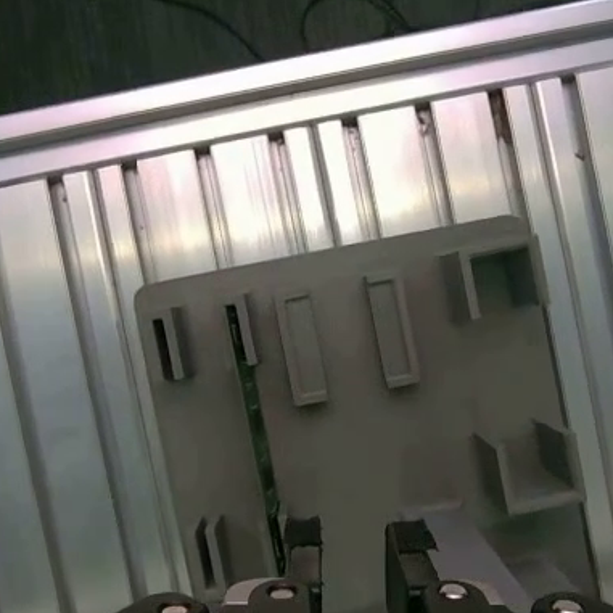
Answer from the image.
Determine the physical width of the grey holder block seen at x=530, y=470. 1.7 inches
